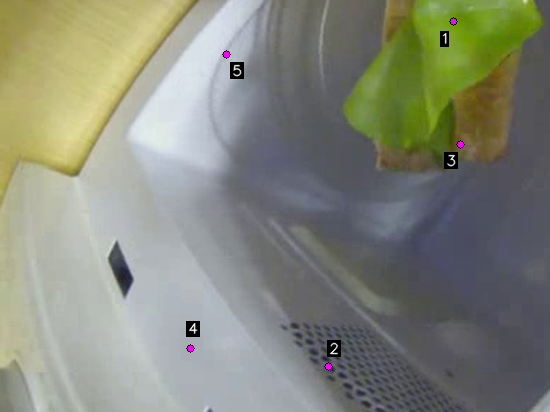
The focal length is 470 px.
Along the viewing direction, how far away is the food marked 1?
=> About 83 millimetres.
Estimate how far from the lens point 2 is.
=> The depth is 117 millimetres.
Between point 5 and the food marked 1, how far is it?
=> 123 millimetres
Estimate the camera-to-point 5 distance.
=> About 187 millimetres.
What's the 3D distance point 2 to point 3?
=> Roughly 76 millimetres.
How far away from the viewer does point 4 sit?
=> Somewhere near 123 millimetres.
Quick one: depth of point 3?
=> The depth is 105 millimetres.
